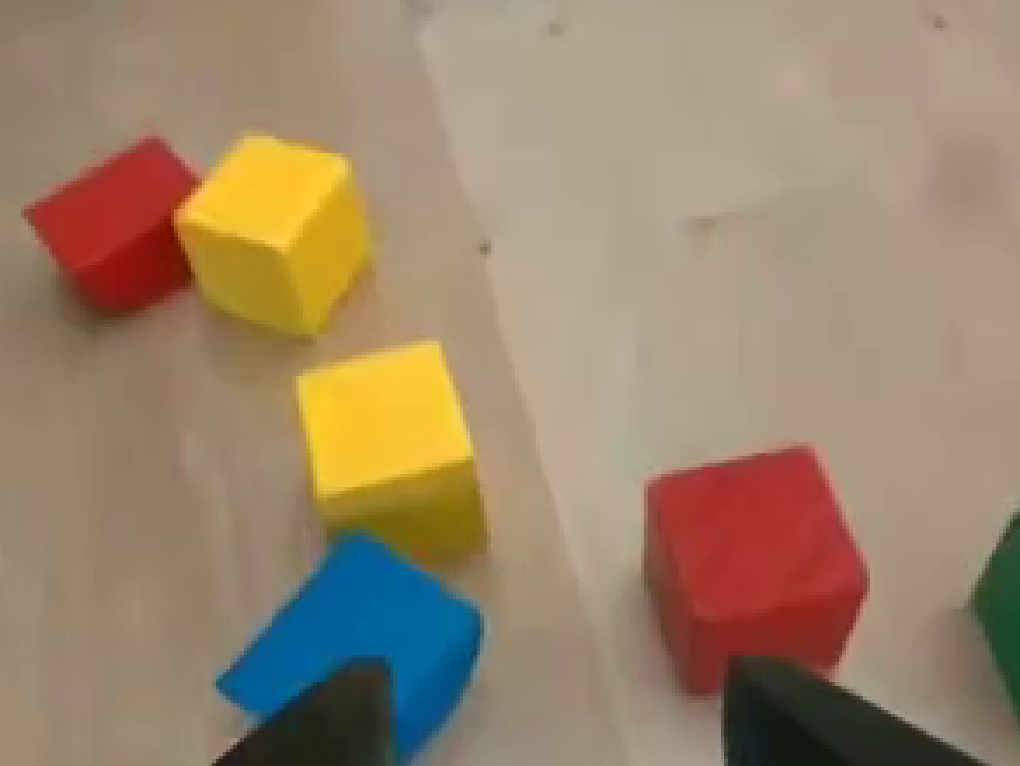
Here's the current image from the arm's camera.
> If you scanned the image starting at its left edge, which would you reach last, the yellow cube located at column 273, row 224 or the red block located at column 102, row 221?
1. the yellow cube
2. the red block
1
> Would it be a mistake to describe the red block located at column 102, row 221 as being to the right of the yellow cube located at column 273, row 224 in this photo?
1. no
2. yes
2
> If the photo were flipped upside down, which of the blue block located at column 374, row 607 or the red block located at column 102, row 221 would end up nearer the bottom edge?
1. the blue block
2. the red block
2
